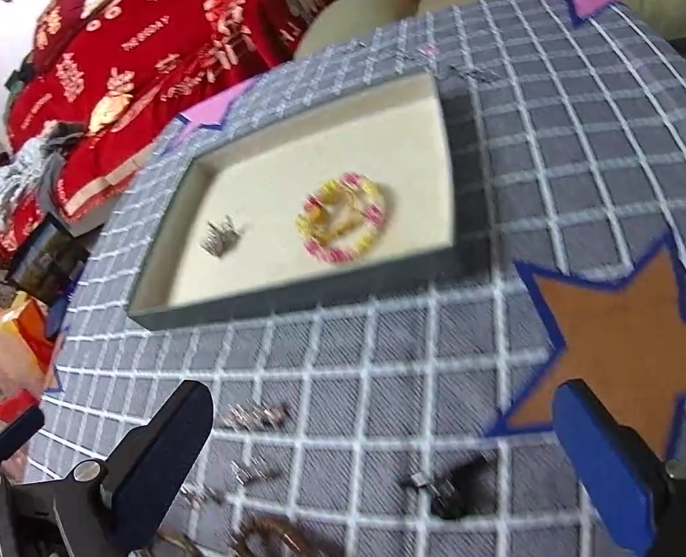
Comparing the point at [623, 464] with the black clip at [451, 488], the nearer to the camera is the point at [623, 464].
From the viewpoint of this photo, the point at [492, 511] is 16.0 centimetres away.
The additional distance from the camera to the point at [148, 164], beyond the point at [268, 510], is 40.0 centimetres.
Between the point at [547, 233] and the point at [633, 495], the one more in the foreground is the point at [633, 495].
The point at [582, 181] has a depth from the camera of 23.0 centimetres.
